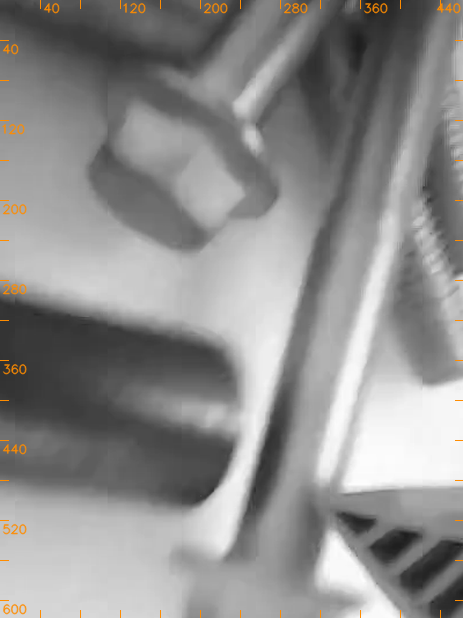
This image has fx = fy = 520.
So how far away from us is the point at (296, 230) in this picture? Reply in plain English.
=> The estimated depth of the point at (296, 230) from the camera is 139 mm.
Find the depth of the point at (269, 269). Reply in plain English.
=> The distance from the camera to the point at (269, 269) is 141 mm.
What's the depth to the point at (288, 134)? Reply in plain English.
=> The range from the camera to the point at (288, 134) is 140 mm.
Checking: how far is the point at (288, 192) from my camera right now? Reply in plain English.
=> The camera sees the point at (288, 192) at a depth of 140 mm.
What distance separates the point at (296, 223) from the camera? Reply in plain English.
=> The depth at the point at (296, 223) is 139 mm.
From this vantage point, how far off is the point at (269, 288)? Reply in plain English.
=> From where the picture was taken, the point at (269, 288) is about 141 mm away.
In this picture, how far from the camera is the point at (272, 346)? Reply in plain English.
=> From the look of it, the point at (272, 346) is 140 mm from the camera.
